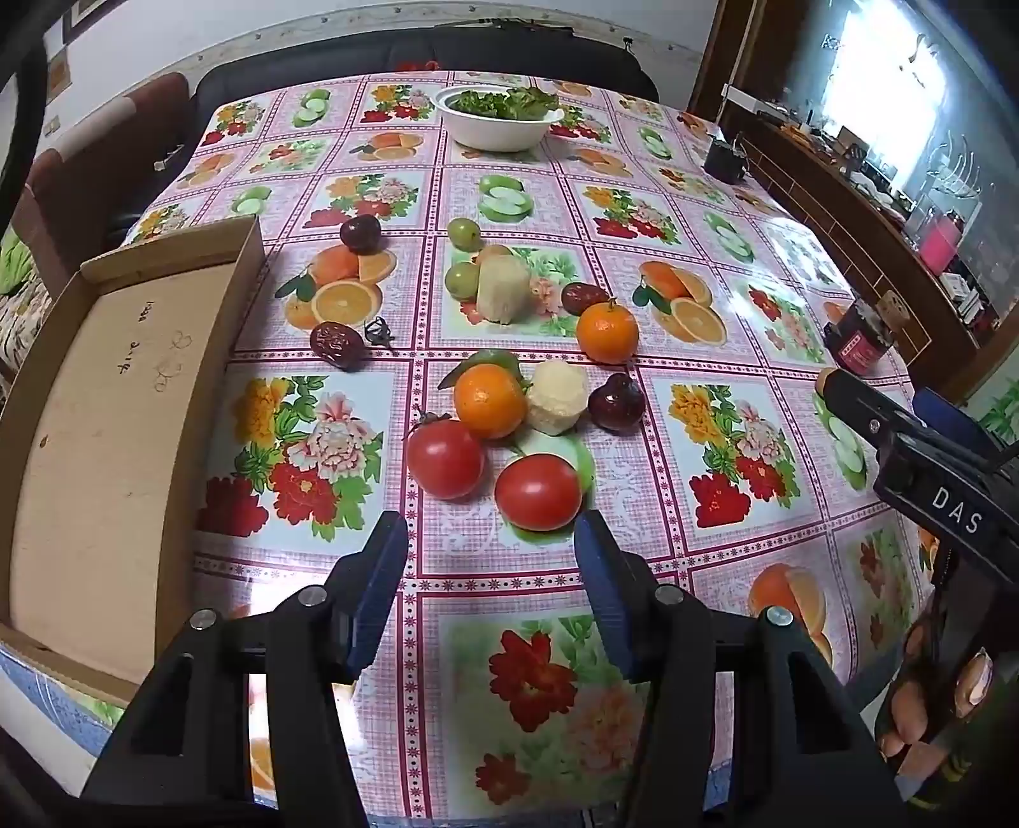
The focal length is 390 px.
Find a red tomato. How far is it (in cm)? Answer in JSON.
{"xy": [539, 495], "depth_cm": 14.9}
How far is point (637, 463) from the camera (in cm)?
18.8
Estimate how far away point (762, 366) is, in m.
0.239
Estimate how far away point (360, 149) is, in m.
0.348
